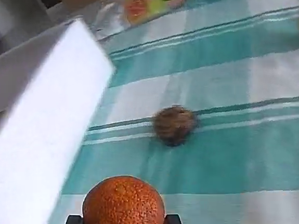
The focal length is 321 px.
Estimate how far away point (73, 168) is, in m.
0.363
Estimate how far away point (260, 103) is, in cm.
27.9
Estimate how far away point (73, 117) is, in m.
0.381
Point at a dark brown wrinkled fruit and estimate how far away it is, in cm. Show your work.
Pixel: (172, 126)
Edge pixels: (159, 140), (186, 108)
Size in pixels = sqrt((186 - 159)^2 + (140 - 108)^2) = 42 px
Actual size ≈ 3.9 cm
Depth = focal length * actual size / size in pixels = 321 * 3.9 / 42 = 29.8 cm
